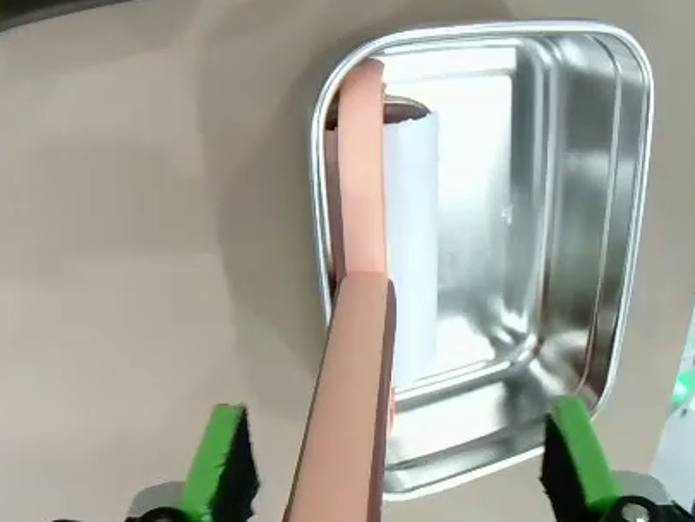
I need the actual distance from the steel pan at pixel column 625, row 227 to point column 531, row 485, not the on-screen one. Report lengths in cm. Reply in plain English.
The distance of the steel pan at pixel column 625, row 227 from point column 531, row 485 is about 20.9 cm.
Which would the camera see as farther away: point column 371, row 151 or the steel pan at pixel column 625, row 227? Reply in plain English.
Seen from the camera, of point column 371, row 151 and the steel pan at pixel column 625, row 227 the further one is the steel pan at pixel column 625, row 227.
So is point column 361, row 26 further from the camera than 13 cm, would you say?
yes
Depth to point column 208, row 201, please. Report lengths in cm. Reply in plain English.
The camera is separated from point column 208, row 201 by 22.8 cm.
